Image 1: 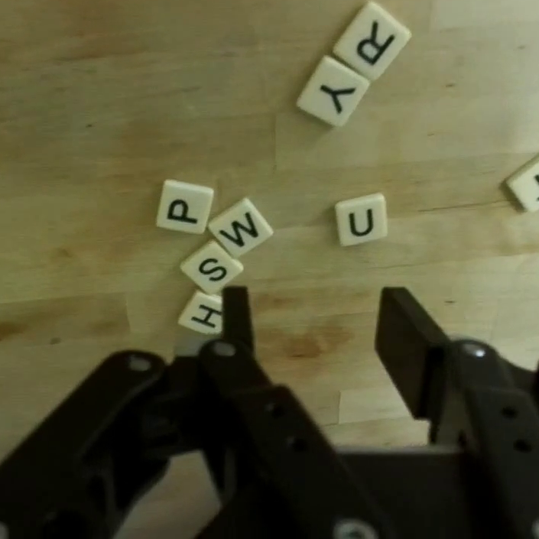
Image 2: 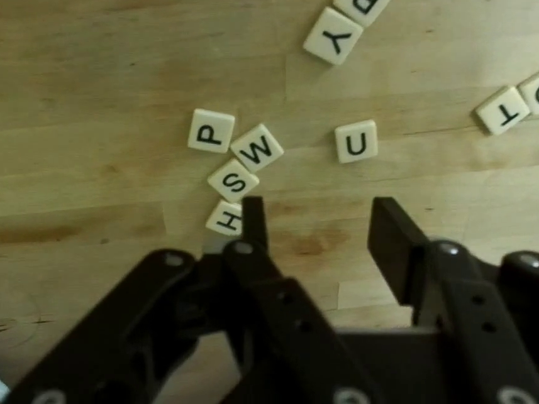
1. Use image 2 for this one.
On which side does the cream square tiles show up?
Right
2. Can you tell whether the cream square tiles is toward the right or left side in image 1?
Right
